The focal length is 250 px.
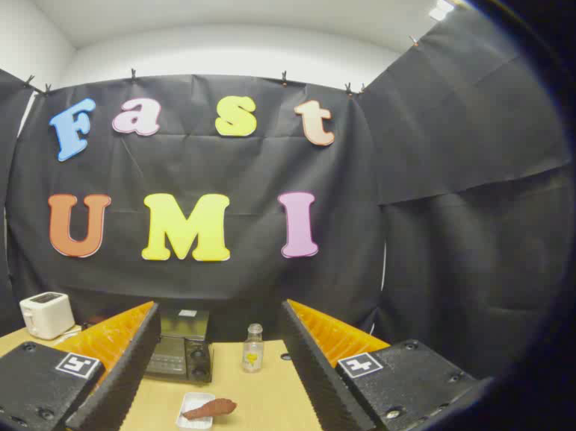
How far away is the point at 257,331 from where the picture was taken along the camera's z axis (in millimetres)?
598

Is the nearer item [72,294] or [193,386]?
[193,386]

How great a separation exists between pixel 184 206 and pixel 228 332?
0.623 metres

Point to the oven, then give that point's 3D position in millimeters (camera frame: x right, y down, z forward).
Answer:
(184,353), at (-226, 395, 460)

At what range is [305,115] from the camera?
1.128 metres

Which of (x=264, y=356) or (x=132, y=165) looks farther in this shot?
(x=132, y=165)

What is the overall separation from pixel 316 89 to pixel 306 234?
0.934 m

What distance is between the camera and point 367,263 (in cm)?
106.8

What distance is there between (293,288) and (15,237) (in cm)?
131.2

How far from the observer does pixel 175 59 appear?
50.37 inches

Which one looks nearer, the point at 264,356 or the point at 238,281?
the point at 264,356

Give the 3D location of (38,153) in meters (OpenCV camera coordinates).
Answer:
(-1.123, -0.342, 0.611)

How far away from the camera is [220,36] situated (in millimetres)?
1434

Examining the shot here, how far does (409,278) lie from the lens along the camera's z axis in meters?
0.898

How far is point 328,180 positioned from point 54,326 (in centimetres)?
132.3

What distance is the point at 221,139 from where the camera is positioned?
982 mm

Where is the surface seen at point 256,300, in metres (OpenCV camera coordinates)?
(-0.110, 0.395, 0.915)

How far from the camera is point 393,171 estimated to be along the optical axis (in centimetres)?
105.1

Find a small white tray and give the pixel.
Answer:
[196, 425]
